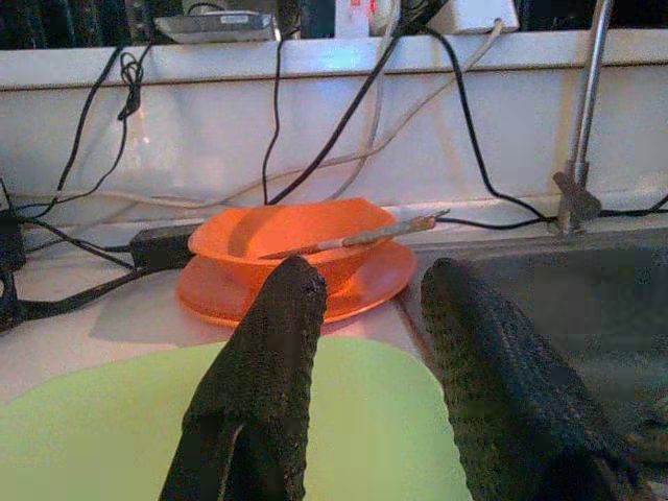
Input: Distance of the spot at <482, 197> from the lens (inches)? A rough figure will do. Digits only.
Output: 23
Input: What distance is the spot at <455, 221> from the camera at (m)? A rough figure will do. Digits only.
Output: 0.56
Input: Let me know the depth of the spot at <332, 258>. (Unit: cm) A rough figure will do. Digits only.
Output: 32
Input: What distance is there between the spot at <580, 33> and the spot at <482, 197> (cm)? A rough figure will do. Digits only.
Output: 22
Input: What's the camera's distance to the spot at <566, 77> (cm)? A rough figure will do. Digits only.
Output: 53
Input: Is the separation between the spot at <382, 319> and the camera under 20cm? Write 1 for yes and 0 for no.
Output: 0
